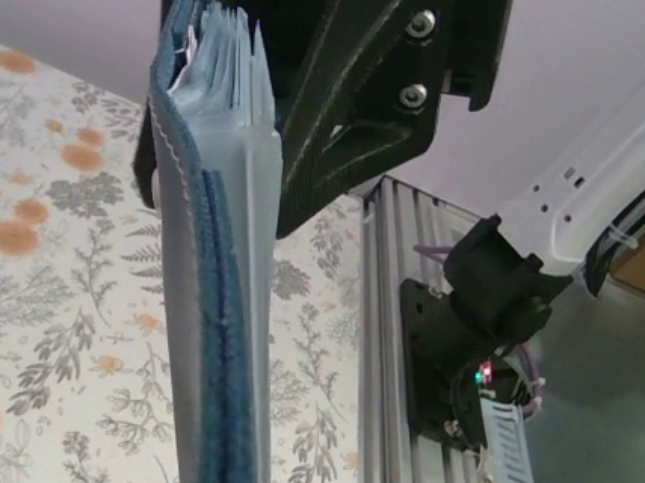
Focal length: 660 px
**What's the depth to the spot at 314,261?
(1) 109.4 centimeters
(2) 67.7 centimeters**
2

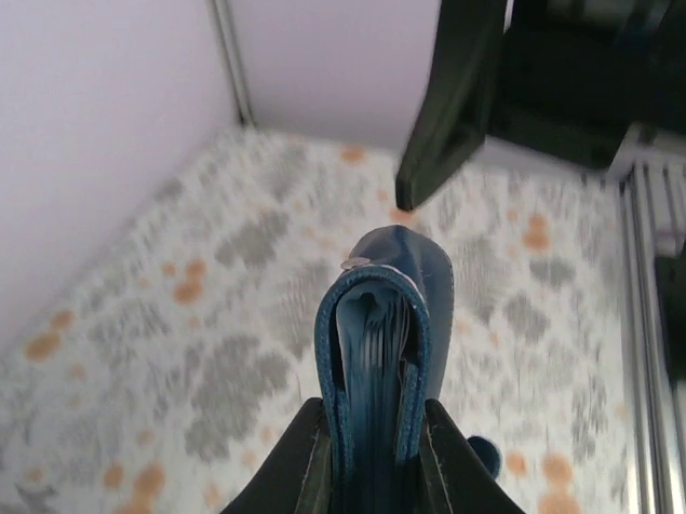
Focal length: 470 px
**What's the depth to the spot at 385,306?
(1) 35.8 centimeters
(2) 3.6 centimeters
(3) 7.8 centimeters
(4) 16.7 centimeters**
3

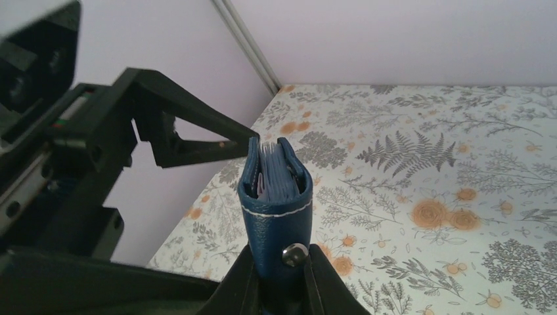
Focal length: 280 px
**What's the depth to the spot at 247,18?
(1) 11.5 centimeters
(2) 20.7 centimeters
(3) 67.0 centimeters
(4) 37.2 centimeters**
3

